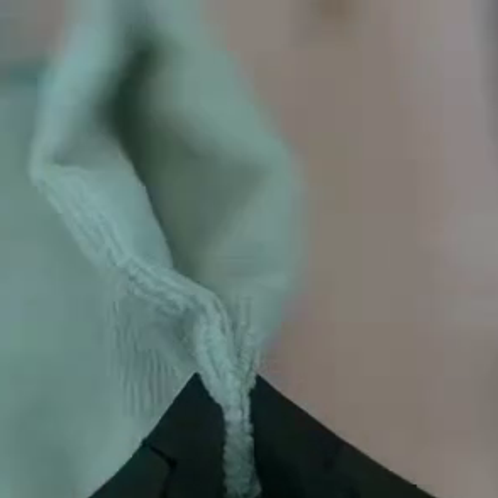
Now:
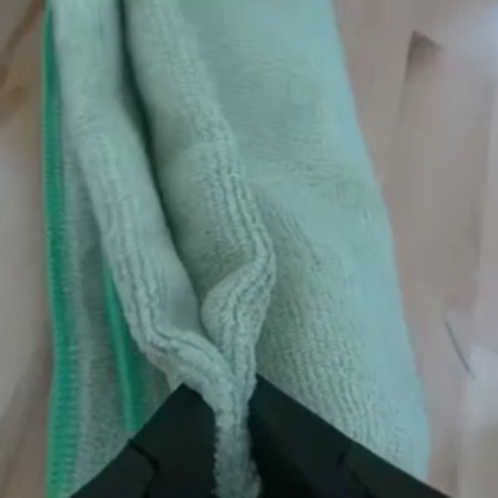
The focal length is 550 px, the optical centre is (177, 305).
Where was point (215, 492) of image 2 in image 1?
on the gripper
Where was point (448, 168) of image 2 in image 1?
[391, 126]
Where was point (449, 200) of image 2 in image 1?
[399, 160]
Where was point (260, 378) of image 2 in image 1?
on the gripper
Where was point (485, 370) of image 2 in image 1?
[469, 317]
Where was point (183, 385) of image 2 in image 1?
on the gripper
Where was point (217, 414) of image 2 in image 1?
on the gripper
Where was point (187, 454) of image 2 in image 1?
on the gripper
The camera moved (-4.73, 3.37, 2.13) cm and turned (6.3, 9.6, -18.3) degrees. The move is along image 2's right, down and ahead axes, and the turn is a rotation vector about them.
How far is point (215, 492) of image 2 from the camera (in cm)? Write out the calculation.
Match in image 1: it moves with the camera, so can't triangulate
Depth by eye: about 8.4 cm
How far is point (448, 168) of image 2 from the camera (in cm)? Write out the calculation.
Match in image 1: (391, 126)
Lens distortion: small
Corrected for the turn = (391, 126) rotated by (-6.3, -9.6, 18.3) degrees = (320, 253)
Disparity in x = 320 - 448 = -128 px
Pixels from centre = 320 - 177 = 143 px
Depth = (focal length * move right - pixels from centre * move ahead) / disparity = (550 * (-4.73) - 143 * 2.13) / (-128) = (-2601.5 - 304.59) / (-128) = -2906.09 / (-128) = 22.7 cm
